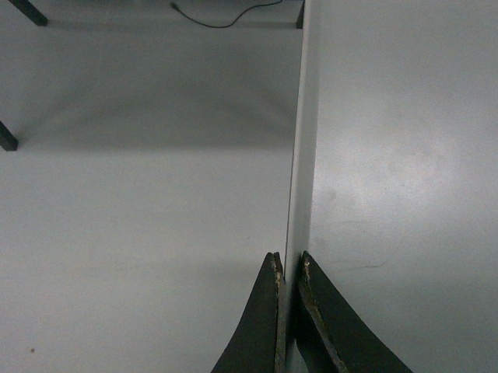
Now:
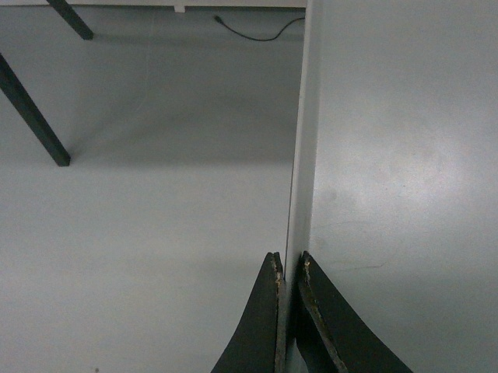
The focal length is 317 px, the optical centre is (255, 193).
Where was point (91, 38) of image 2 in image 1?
[44, 24]
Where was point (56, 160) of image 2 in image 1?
[3, 145]
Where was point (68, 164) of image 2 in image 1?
[15, 149]
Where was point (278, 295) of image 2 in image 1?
on the gripper
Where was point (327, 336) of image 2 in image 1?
on the gripper
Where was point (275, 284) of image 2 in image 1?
on the gripper
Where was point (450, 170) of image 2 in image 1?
moved
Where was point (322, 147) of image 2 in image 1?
moved
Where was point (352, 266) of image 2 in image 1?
moved
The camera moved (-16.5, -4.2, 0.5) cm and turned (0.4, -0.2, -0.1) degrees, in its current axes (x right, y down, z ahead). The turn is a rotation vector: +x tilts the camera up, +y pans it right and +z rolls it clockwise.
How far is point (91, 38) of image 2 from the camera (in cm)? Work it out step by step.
Match in image 1: (44, 24)
Lens distortion: small
Corrected for the turn = (44, 24) rotated by (-0.4, 0.2, 0.1) degrees = (47, 27)
Disparity in x = 47 − 91 = -44 px
Pixels from centre = 47 − 255 = -208 px
Depth = (focal length × move right − pixels from centre × move ahead) ÷ disparity = (317 × (-16.5) − (-208) × 0.5) ÷ (-44) = (-5230.5 − (-104)) ÷ (-44) = -5126.5 ÷ (-44) = 116.5 cm
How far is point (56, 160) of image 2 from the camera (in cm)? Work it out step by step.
Match in image 1: (3, 145)
Lens distortion: small
Corrected for the turn = (3, 145) rotated by (-0.4, 0.2, 0.1) degrees = (5, 147)
Disparity in x = 5 − 56 = -51 px
Pixels from centre = 5 − 255 = -250 px
Depth = (focal length × move right − pixels from centre × move ahead) ÷ disparity = (317 × (-16.5) − (-250) × 0.5) ÷ (-51) = (-5230.5 − (-125)) ÷ (-51) = -5105.5 ÷ (-51) = 100.1 cm
